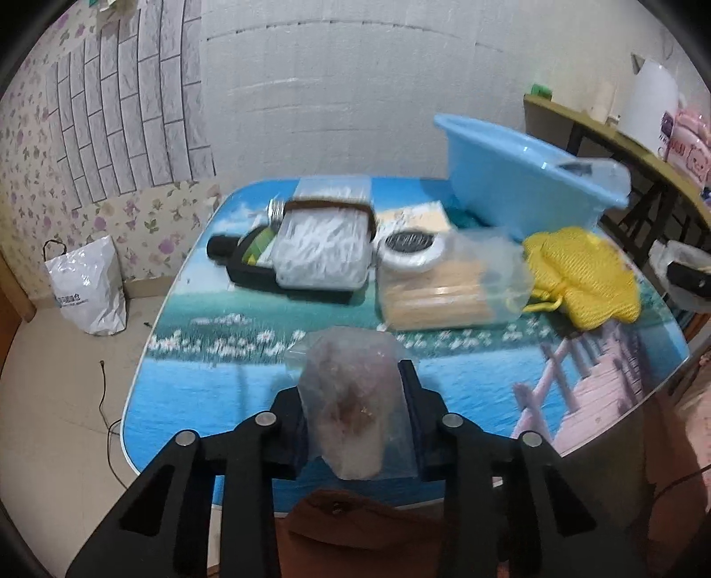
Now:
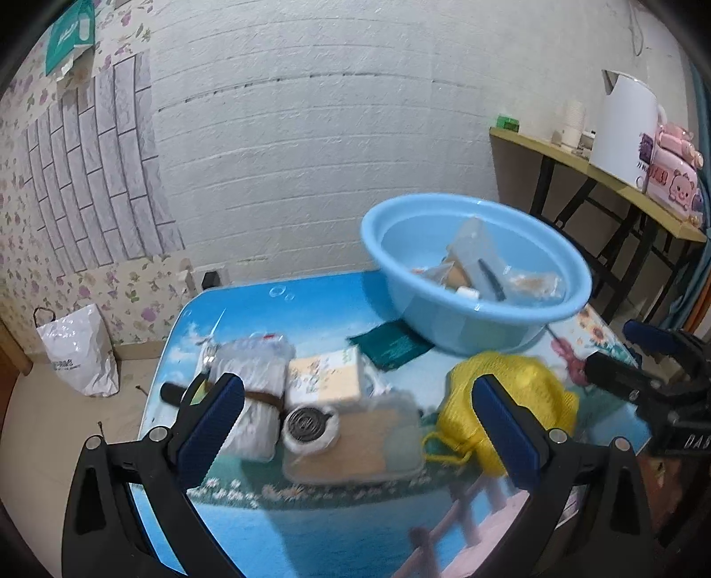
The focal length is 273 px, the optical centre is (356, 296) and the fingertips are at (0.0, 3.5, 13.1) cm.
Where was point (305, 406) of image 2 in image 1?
[402, 231]
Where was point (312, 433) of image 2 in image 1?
[419, 245]
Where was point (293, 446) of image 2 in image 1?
[396, 259]
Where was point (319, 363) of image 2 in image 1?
[403, 212]
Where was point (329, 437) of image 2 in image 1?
[438, 249]
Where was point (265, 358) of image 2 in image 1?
[359, 186]
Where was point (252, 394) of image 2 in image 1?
[350, 205]
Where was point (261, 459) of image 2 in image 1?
[354, 280]
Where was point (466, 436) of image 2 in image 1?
[553, 284]
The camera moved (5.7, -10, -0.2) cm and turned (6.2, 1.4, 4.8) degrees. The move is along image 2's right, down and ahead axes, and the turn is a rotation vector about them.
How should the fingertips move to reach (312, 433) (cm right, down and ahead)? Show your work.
Match in image 1: (419, 245)
Lens distortion: too large to triangulate
Depth by eye ≈ 15.4 cm
Right of the camera ≈ -2.8 cm
Down from the camera ≈ 8.5 cm
Offset = (right, down, depth) − fingertips = (-2.8, 8.5, 15.4) − (0.0, 3.5, 13.1) = (-2.8, 5.0, 2.3) cm
Would closing now pinch that exact spot? no
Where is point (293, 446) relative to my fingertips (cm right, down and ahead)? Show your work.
Match in image 1: (396, 259)
Lens distortion: too large to triangulate
Depth by eye ≈ 15.0 cm
Right of the camera ≈ -4.0 cm
Down from the camera ≈ 9.4 cm
Offset = (right, down, depth) − fingertips = (-4.0, 9.4, 15.0) − (0.0, 3.5, 13.1) = (-4.0, 5.9, 1.9) cm
Would closing now pinch that exact spot? no
